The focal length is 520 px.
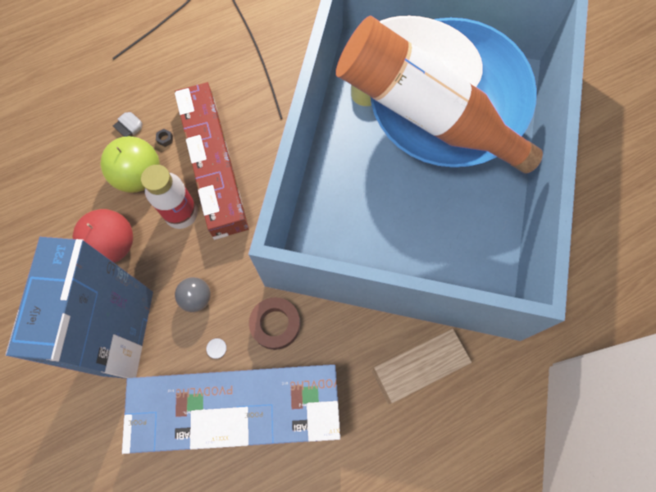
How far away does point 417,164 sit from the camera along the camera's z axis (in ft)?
2.163

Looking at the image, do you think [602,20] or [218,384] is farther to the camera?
[602,20]

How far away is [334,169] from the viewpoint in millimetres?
659

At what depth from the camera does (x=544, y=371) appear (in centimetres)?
57.6

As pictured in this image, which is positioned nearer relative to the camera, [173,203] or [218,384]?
[218,384]

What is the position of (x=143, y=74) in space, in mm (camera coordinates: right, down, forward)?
(-254, -237, 714)

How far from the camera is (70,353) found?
43.6 cm

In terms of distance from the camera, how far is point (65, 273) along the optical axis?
431mm

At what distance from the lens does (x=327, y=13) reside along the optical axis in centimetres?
59.4

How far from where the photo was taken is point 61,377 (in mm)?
581

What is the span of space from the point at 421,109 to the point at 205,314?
13.04 inches

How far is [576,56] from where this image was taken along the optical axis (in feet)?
1.869

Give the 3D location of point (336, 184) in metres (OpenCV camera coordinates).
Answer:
(0.011, -0.078, 0.652)

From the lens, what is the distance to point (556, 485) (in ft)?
1.663

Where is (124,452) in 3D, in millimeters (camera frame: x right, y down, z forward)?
(-192, 194, 489)

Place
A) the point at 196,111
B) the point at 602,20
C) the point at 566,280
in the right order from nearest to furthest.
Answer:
1. the point at 566,280
2. the point at 196,111
3. the point at 602,20

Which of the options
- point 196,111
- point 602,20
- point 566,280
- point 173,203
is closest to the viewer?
point 566,280

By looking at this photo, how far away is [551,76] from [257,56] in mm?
385

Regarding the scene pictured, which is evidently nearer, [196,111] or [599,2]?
[196,111]

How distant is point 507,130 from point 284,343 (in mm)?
324

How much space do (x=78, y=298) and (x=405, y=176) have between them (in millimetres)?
399

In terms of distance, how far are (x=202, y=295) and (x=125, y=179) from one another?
0.550ft

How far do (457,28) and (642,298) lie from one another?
1.264 feet
